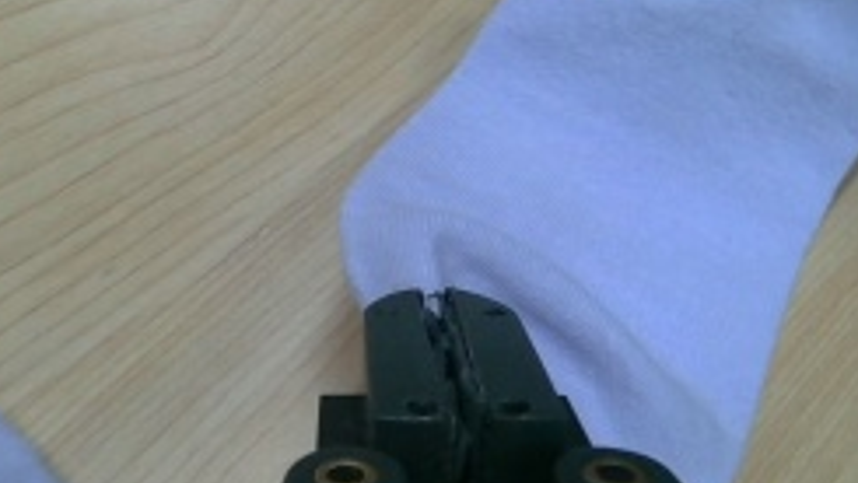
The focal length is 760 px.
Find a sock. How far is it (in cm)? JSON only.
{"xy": [604, 183], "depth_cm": 16.5}
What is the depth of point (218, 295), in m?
0.15
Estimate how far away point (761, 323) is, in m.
0.15
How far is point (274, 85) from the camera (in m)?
0.17
